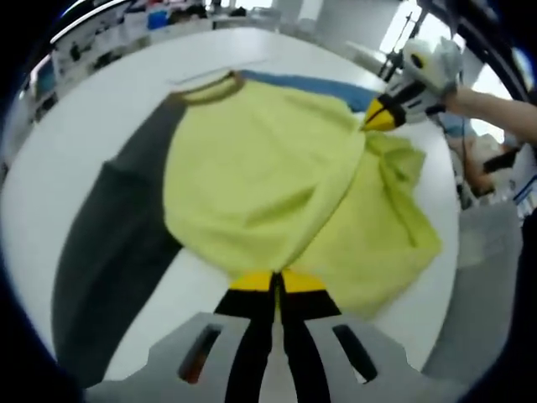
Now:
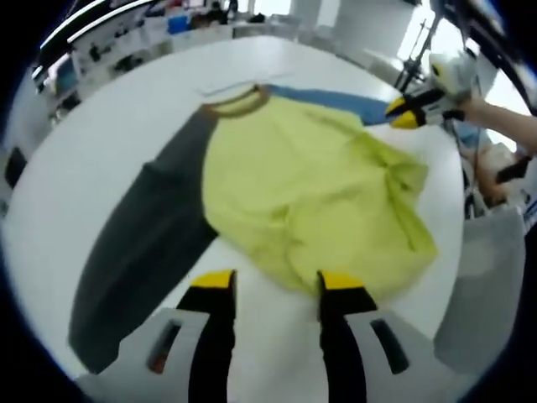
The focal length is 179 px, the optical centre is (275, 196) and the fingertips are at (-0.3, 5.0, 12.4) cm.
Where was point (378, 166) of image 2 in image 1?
[371, 154]
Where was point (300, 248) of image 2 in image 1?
[285, 256]
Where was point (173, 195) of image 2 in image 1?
[132, 198]
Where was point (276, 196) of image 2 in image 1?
[252, 194]
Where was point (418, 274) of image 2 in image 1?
[419, 271]
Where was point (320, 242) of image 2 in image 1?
[309, 246]
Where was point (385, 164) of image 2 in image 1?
[378, 151]
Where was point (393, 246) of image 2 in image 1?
[391, 242]
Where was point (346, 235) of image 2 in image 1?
[339, 235]
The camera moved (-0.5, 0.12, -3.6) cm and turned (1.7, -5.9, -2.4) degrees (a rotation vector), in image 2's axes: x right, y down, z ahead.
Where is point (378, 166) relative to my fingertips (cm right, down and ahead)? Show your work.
In image 1: (371, 154)
Lens distortion: too large to triangulate
Estimated depth ≈ 22.8 cm
Right of the camera ≈ 15.2 cm
Down from the camera ≈ -4.3 cm
Offset = (right, down, depth) − fingertips = (15.2, -4.3, 22.8) − (-0.3, 5.0, 12.4) = (15.5, -9.3, 10.4) cm
Is that point where the fingertips would close? no
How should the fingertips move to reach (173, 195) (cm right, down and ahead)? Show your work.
In image 1: (132, 198)
Lens distortion: too large to triangulate
Estimated depth ≈ 17.7 cm
Right of the camera ≈ -11.4 cm
Down from the camera ≈ -0.1 cm
Offset = (right, down, depth) − fingertips = (-11.4, -0.1, 17.7) − (-0.3, 5.0, 12.4) = (-11.1, -5.1, 5.3) cm
Is that point where the fingertips would close? no
